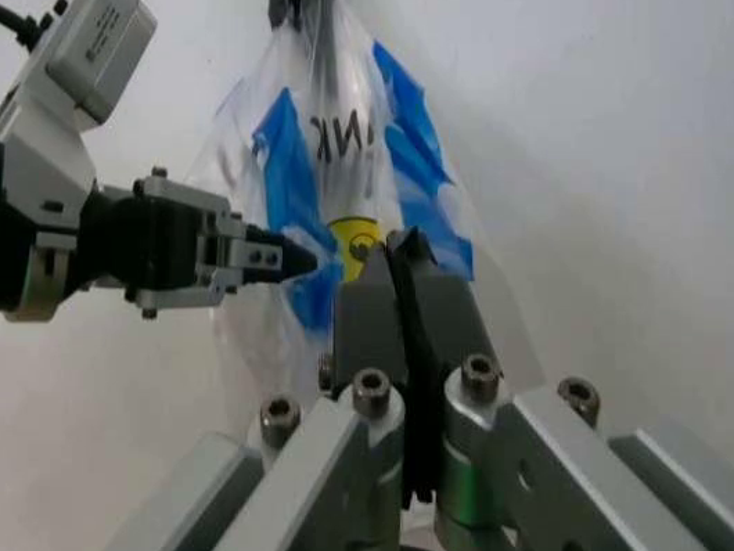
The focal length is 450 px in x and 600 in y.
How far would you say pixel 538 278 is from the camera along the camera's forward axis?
0.45 meters

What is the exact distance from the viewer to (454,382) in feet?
0.31

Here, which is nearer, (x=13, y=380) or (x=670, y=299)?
(x=670, y=299)

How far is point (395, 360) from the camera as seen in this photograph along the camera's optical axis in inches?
3.96

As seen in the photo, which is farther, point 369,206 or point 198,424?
point 198,424

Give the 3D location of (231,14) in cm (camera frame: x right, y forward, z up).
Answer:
(-13.8, 44.6, 20.0)

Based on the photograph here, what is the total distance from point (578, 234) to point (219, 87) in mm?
378

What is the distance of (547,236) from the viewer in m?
0.44

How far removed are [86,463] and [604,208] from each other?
0.66 metres

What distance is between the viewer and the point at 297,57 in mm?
413

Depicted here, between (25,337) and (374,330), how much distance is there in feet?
2.10

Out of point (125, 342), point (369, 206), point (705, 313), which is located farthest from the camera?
point (125, 342)

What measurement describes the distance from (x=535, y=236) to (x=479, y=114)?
10.4 cm

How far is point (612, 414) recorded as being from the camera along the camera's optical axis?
1.536ft

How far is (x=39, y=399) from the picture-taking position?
0.58 metres

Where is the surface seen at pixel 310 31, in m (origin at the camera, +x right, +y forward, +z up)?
(-0.052, 0.402, 0.167)

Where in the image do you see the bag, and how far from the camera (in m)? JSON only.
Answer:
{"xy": [364, 161], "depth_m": 0.361}

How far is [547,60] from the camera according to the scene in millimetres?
415
